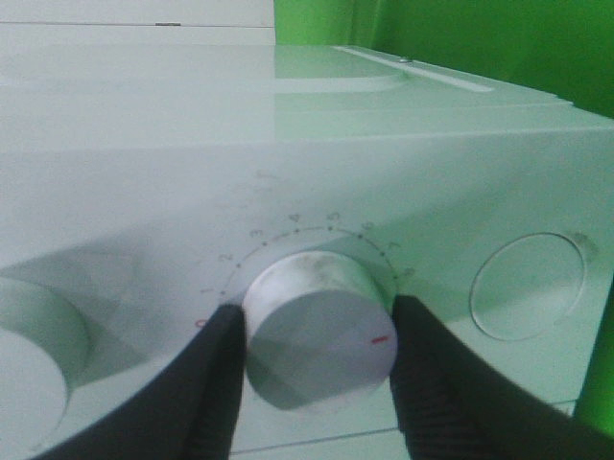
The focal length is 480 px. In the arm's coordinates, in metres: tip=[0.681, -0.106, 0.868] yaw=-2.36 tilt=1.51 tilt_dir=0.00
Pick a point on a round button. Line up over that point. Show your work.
Round button: pixel (528, 287)
Spot straight below the gripper: (308, 336)
Gap right in the picture ≈ -0.002 m
Gap up in the picture ≈ 0.015 m
Picture right, in the arm's axes = (cos(yaw), sin(yaw)) = (cos(-2.36), sin(-2.36)) = (-0.710, -0.704)
Picture up, in the arm's axes = (-sin(yaw), cos(yaw)) = (0.704, -0.710)
Move = gap right × picture right + gap up × picture up = -0.002 × (-0.710, -0.704) + 0.015 × (0.704, -0.710) = (0.012, -0.009) m
Goal = tip + move = (0.681, -0.106) + (0.012, -0.009) = (0.693, -0.115) m
Distance to move = √(0.012² + (-0.009)²) = 0.015 m
Lined up to begin with (within 0.02 m)? 0.015 < 0.02, so yes
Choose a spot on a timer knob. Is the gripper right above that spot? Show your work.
Timer knob: pixel (322, 334)
Spot straight below the gripper: (308, 336)
Gap right in the picture ≈ 0.011 m
Gap up in the picture ≈ -0.001 m
Picture right, in the arm's axes = (cos(yaw), sin(yaw)) = (cos(-2.36), sin(-2.36)) = (-0.710, -0.704)
Picture up, in the arm's axes = (-sin(yaw), cos(yaw)) = (0.704, -0.710)
Move = gap right × picture right + gap up × picture up = 0.011 × (-0.710, -0.704) + (-0.001) × (0.704, -0.710) = (-0.009, -0.007) m
Goal = tip + move = (0.681, -0.106) + (-0.009, -0.007) = (0.672, -0.113) m
Distance to move = √((-0.009)² + (-0.007)²) = 0.011 m
Lined up (within 0.02 m)? 0.011 < 0.02, so yes
